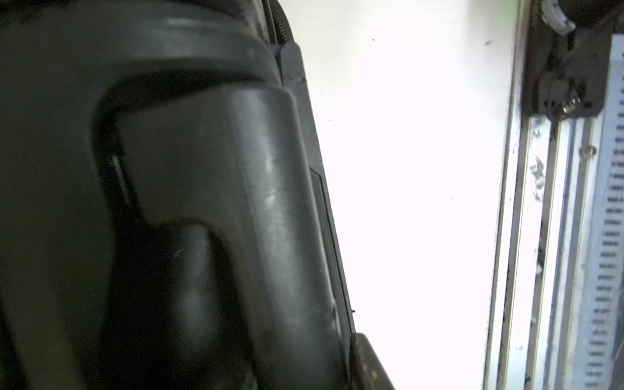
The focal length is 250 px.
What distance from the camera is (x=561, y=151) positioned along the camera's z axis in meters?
0.252

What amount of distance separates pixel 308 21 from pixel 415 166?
0.543ft

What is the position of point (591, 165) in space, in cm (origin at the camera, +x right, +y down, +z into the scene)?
(27.8, -2.7, 25.3)

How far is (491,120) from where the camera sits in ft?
0.823

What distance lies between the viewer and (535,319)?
10.30 inches

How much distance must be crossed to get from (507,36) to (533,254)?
0.203 meters

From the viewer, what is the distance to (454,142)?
251 mm

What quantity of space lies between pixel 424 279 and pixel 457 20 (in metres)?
0.239

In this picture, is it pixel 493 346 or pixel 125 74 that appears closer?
pixel 125 74

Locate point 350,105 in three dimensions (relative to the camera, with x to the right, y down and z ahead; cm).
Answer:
(3.7, -8.1, 24.7)

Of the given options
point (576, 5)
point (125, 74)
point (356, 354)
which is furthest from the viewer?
point (576, 5)

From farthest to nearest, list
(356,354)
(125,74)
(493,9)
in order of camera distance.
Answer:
(493,9), (356,354), (125,74)

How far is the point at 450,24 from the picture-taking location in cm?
24.5

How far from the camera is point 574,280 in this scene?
0.259 metres

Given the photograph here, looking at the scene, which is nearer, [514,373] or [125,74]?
[125,74]

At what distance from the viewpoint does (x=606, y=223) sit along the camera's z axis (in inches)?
10.05

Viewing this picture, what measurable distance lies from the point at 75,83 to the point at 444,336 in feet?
1.067

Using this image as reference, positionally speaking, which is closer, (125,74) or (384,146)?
(125,74)

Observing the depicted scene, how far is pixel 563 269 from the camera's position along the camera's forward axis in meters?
0.259

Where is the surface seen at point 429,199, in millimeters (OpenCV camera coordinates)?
(118, 4, 254)

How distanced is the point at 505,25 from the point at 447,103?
8.6cm

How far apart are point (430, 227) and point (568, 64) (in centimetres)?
18.1

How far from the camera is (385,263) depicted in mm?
256
